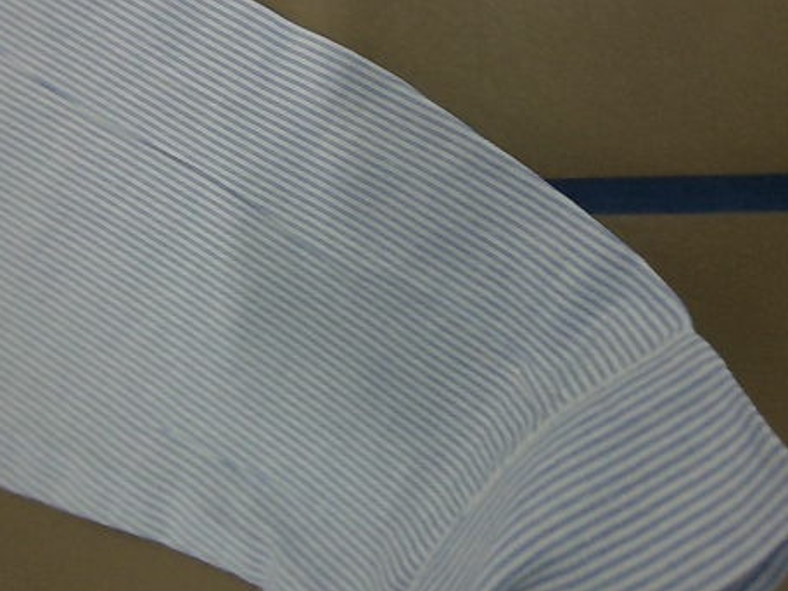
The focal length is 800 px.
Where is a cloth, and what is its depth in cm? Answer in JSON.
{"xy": [196, 285], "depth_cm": 22.4}
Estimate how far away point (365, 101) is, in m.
0.22
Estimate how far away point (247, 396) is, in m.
0.22
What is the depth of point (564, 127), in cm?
21.5
